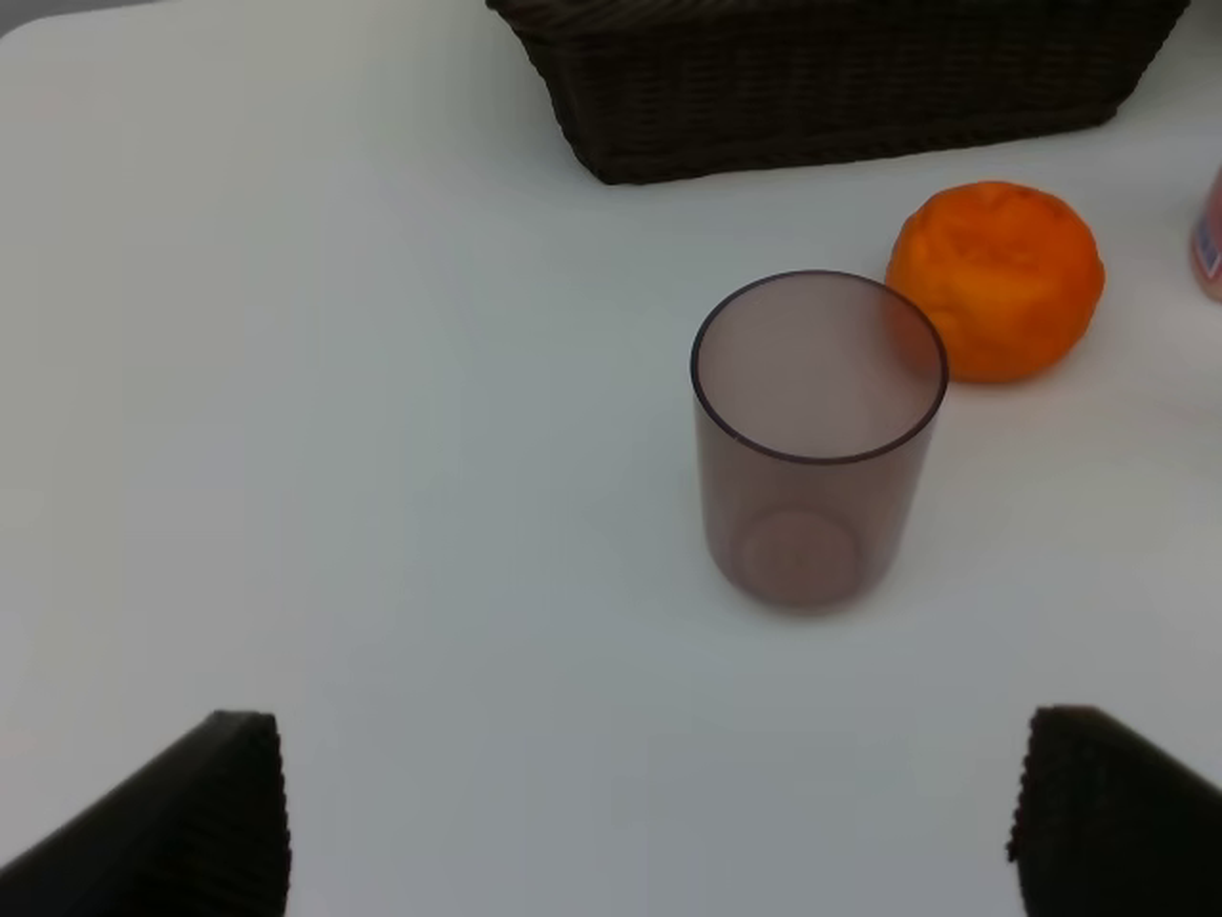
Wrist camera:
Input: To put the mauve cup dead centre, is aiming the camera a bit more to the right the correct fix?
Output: yes
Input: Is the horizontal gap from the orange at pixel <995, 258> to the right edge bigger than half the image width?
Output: no
